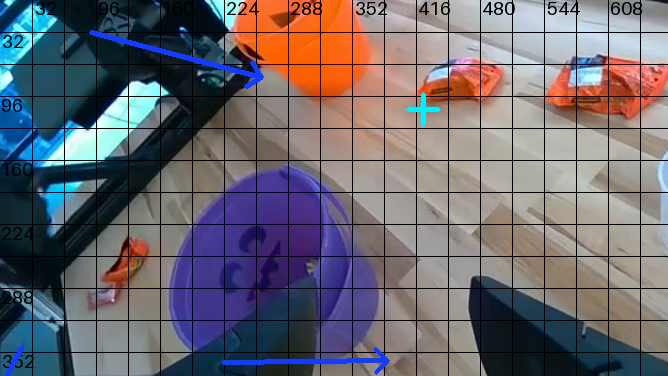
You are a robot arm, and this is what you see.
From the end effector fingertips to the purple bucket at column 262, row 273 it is 302 millimeters.
